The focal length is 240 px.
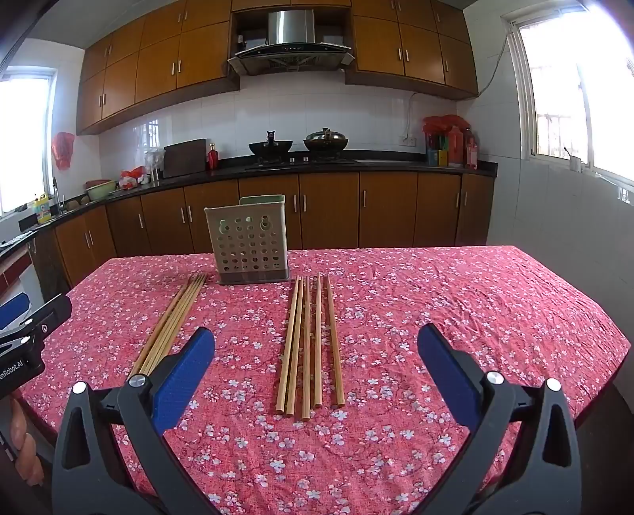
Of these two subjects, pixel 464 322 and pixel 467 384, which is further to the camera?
pixel 464 322

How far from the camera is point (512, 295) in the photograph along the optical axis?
345 millimetres

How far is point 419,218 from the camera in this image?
5.308 feet

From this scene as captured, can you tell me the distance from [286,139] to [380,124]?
2.687ft

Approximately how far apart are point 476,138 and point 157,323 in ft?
7.994

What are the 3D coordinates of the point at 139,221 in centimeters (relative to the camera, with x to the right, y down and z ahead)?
(-129.5, -26.4, 143.8)

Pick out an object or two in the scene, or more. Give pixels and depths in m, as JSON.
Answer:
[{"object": "red flowered cloth", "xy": [456, 309], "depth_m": 0.331}]

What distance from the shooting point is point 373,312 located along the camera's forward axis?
0.343 meters

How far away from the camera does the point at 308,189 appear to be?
1486mm

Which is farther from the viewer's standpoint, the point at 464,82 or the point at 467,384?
the point at 464,82

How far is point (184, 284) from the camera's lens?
0.427 m

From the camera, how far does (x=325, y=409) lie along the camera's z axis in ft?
0.664

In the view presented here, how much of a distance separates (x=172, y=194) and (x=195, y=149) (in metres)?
0.602

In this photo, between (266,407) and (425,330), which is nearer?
(425,330)

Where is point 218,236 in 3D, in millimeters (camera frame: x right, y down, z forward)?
(-164, -35, 387)

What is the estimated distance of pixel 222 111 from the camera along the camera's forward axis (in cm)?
170.0

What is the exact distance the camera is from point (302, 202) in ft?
4.968

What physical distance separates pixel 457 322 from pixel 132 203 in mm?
1942
